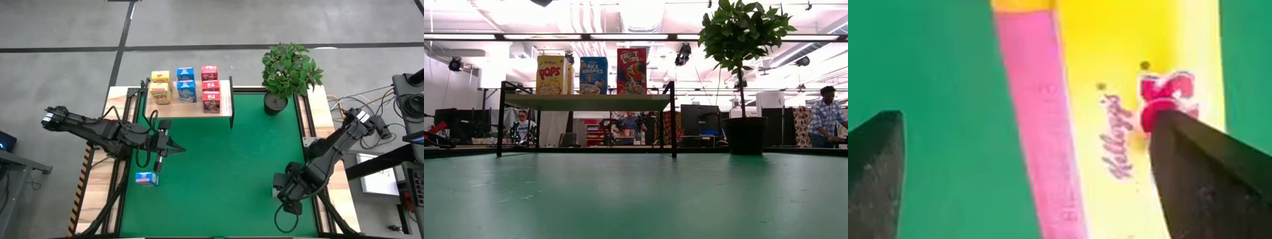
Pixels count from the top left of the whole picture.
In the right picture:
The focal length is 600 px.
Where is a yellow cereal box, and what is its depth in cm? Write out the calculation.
Position in the image: (1109, 63)
Opposite edges: (1010, 92), (1221, 53)
Apparent size = sqrt((1221 - 1010)^2 + (92 - 53)^2) = 215 px
Actual size ≈ 4.1 cm
Depth = focal length * actual size / apparent size = 600 * 4.1 / 215 = 11.4 cm
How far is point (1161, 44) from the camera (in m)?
0.11
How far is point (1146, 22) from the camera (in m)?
0.11
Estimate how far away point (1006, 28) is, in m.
0.12
